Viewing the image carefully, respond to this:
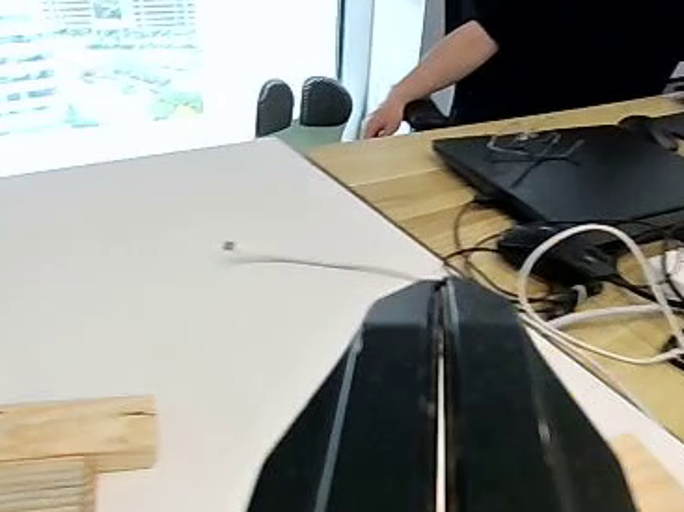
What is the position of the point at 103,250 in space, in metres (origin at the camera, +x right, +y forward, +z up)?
(-0.183, 0.483, 0.004)

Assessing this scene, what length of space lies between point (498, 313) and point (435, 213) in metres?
0.514

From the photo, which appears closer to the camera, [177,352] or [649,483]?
[649,483]

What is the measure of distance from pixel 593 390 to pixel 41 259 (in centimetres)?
41.5

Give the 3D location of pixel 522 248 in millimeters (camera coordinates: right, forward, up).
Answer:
(165, 498, 7)

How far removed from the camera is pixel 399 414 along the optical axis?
6.6 cm

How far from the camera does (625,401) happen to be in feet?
1.189

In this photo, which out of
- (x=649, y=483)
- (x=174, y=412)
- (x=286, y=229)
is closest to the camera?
(x=649, y=483)

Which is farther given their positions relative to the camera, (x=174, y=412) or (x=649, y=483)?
(x=174, y=412)

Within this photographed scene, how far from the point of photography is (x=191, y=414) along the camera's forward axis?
350 millimetres

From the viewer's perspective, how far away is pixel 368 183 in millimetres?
630

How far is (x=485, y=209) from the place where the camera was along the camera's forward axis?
597 millimetres

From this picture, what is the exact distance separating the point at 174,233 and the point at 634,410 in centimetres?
38.7

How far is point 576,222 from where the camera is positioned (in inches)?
21.14

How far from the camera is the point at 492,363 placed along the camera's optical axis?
6.9 centimetres

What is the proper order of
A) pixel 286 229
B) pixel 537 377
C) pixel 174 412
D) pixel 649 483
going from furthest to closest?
pixel 286 229 → pixel 174 412 → pixel 649 483 → pixel 537 377

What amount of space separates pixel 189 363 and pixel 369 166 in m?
0.357

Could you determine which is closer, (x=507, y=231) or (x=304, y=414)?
(x=304, y=414)

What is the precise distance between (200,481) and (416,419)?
0.916 ft

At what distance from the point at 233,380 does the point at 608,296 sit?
318 millimetres

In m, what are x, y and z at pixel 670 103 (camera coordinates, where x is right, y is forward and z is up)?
(0.658, 1.051, 0.310)

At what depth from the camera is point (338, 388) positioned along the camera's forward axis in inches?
2.82

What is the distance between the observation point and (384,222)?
54.0 cm
